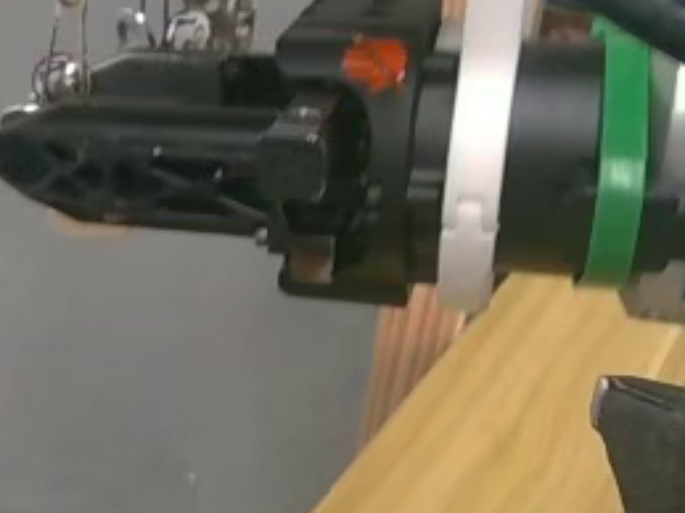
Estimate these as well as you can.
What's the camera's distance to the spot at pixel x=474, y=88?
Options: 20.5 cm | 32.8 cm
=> 20.5 cm
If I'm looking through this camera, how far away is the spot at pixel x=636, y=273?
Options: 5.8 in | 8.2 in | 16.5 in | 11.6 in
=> 8.2 in
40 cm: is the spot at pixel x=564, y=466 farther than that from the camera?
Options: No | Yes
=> Yes
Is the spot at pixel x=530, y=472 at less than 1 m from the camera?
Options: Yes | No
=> Yes
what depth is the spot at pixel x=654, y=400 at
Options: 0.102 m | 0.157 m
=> 0.102 m
